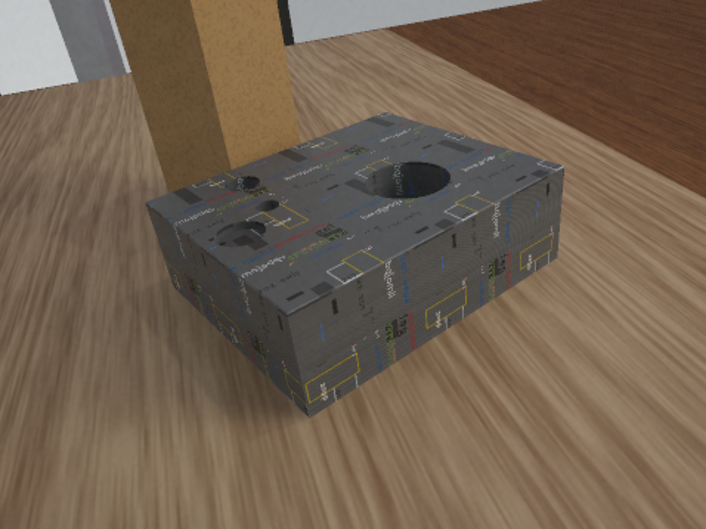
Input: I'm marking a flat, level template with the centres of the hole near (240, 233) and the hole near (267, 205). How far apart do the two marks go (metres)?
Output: 0.027
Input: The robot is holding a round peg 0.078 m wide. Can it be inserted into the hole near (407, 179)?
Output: No
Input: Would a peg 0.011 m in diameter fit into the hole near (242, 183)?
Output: Yes
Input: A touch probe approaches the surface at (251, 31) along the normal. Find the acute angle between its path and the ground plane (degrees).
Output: 0
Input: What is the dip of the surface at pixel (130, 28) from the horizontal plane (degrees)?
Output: 90
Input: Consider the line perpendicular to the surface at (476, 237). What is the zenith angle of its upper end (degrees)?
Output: 90
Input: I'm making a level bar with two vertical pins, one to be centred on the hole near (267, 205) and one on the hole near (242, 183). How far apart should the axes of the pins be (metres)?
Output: 0.033
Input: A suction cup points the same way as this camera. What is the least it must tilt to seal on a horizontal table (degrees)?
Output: 58
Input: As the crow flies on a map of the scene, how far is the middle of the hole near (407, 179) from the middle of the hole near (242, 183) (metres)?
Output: 0.086
